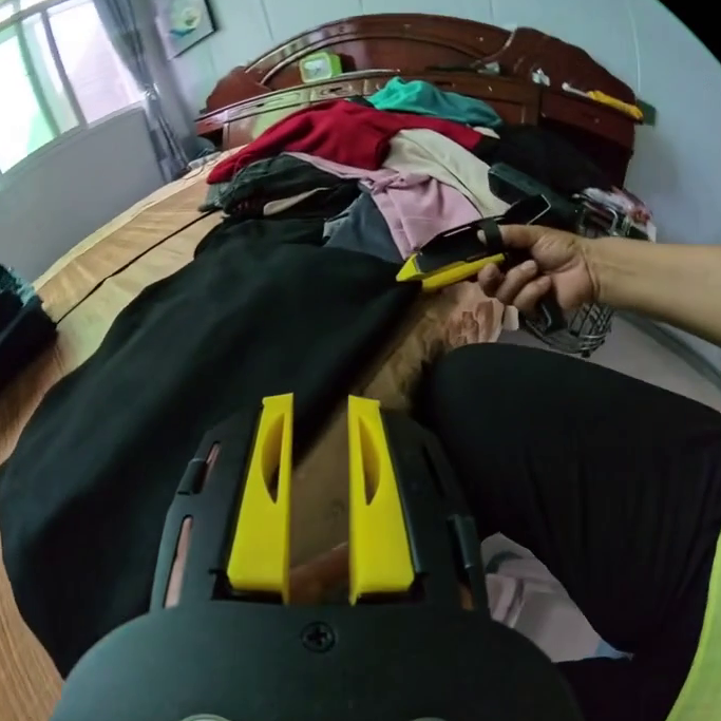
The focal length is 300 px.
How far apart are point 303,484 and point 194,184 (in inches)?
71.13

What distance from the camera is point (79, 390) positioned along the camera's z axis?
1.163 ft

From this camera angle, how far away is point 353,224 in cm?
59.8

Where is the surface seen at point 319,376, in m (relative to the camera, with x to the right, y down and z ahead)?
(-0.045, 0.017, 0.327)

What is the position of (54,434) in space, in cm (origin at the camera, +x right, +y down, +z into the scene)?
(-47.0, 9.6, 29.1)

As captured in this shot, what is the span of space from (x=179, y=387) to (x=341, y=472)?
0.725 feet

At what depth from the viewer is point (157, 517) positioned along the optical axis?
0.219 metres

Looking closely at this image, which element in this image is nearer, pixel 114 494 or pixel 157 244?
pixel 114 494

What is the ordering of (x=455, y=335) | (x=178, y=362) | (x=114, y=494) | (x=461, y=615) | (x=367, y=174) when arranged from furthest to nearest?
(x=367, y=174) → (x=455, y=335) → (x=178, y=362) → (x=114, y=494) → (x=461, y=615)

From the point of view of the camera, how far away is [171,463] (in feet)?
0.848

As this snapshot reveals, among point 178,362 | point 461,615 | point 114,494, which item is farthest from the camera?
point 178,362

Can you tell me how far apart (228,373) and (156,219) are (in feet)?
3.989

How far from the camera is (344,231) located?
590 mm

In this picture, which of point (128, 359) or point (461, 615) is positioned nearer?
point (461, 615)

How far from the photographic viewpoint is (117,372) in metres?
0.363

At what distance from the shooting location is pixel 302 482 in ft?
0.923

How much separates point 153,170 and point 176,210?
193.9 cm

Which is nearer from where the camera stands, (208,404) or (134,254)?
(208,404)

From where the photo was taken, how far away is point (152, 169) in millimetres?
2077

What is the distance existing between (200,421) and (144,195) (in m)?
3.050

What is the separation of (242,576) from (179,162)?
329.3 cm

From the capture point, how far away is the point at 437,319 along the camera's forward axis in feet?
1.450

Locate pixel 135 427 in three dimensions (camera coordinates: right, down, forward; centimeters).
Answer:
(-26.7, 7.2, 28.2)
